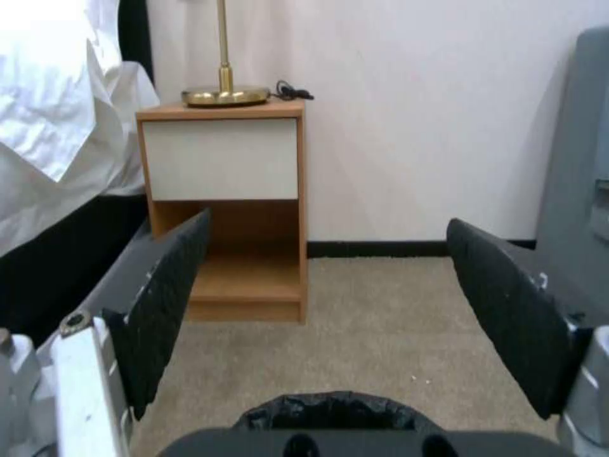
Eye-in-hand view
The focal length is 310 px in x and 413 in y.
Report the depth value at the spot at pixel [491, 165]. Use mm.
about 1055 millimeters

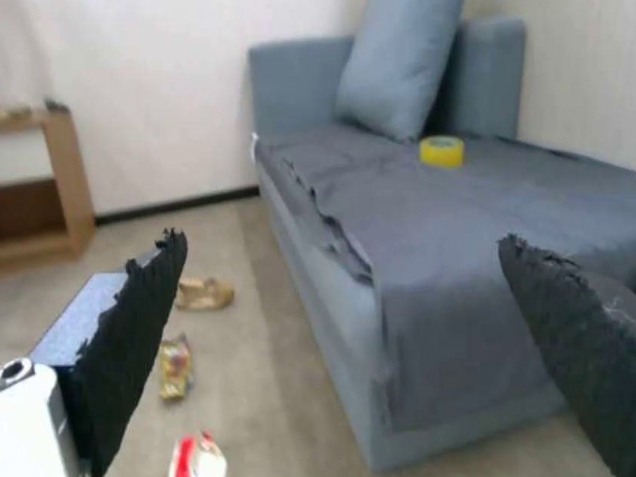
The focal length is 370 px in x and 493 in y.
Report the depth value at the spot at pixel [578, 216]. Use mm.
about 716 millimeters

